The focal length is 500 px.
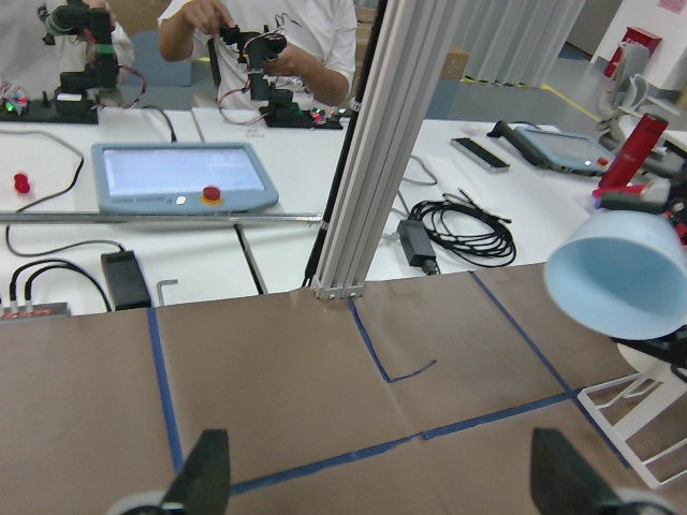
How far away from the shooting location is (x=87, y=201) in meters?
0.806

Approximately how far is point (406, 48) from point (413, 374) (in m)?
0.369

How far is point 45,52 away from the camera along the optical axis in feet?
3.675

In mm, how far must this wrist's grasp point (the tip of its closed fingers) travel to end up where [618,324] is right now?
314

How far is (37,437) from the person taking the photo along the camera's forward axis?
17.57 inches

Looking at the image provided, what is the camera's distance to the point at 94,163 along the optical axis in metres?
0.852

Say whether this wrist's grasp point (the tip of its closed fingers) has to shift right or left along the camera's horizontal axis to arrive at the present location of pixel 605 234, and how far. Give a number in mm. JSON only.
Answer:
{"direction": "right", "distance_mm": 187}

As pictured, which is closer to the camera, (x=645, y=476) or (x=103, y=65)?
(x=645, y=476)

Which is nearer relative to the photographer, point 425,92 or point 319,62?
point 425,92

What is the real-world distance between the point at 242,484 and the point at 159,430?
9.6 cm

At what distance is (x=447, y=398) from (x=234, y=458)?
10.12 inches

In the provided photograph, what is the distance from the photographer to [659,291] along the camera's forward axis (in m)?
0.380

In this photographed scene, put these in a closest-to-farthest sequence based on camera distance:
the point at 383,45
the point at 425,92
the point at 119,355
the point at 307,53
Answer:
1. the point at 383,45
2. the point at 425,92
3. the point at 119,355
4. the point at 307,53

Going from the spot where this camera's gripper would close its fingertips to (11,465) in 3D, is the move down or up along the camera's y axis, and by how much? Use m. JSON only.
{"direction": "down", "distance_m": 0.119}

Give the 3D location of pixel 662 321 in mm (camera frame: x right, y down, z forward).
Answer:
(240, 47, 376)

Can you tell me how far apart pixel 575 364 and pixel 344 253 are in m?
0.370

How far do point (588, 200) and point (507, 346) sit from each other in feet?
2.496

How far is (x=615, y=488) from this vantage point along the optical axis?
55.9cm

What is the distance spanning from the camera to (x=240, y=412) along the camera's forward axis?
0.515 meters

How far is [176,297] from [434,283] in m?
0.377

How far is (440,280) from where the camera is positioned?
0.764 metres

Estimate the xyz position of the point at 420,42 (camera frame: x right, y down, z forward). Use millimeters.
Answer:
(67, -198, 453)

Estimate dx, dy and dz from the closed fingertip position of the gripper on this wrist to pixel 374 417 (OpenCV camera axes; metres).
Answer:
(0.018, 0.117, 0.389)

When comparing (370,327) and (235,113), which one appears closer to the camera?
(370,327)

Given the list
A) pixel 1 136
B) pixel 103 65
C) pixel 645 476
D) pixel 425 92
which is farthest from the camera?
pixel 103 65

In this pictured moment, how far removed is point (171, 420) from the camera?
0.490 m

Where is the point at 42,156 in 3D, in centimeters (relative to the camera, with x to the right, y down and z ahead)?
(-53.2, -18.1, 86.9)
